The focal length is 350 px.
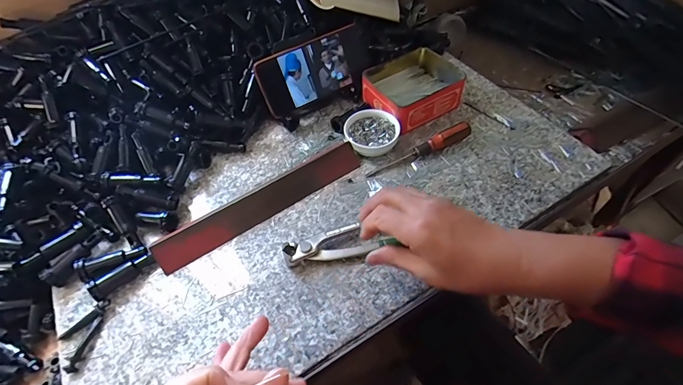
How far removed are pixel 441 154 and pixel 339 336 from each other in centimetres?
27.1

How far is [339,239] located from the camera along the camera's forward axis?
397 mm

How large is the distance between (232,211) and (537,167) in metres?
0.384

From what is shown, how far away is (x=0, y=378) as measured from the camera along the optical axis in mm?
340

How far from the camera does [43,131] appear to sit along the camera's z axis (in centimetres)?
45.7

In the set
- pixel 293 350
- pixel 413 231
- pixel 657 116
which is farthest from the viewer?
pixel 657 116

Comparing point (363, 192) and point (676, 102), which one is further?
point (676, 102)

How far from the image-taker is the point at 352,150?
1.505 feet

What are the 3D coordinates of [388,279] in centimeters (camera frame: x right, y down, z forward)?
(4.9, 9.1, 36.4)

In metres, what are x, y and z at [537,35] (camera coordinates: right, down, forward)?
(0.337, -0.269, 0.598)

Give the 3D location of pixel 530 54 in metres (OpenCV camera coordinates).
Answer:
(0.337, -0.245, 0.621)

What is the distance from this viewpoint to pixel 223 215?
399 millimetres

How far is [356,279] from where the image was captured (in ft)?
1.202

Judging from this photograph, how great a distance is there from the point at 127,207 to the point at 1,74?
0.310m

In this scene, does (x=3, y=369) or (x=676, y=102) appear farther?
(x=676, y=102)

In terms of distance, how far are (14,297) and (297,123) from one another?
0.375 metres

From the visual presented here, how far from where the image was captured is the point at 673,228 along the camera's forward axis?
1306 millimetres

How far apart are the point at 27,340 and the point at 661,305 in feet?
1.889

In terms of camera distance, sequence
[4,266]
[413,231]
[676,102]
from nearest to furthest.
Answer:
[413,231]
[4,266]
[676,102]

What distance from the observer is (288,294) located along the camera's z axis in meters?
0.360

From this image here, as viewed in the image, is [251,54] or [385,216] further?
[251,54]

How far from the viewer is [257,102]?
51.2cm

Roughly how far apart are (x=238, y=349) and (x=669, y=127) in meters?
0.599
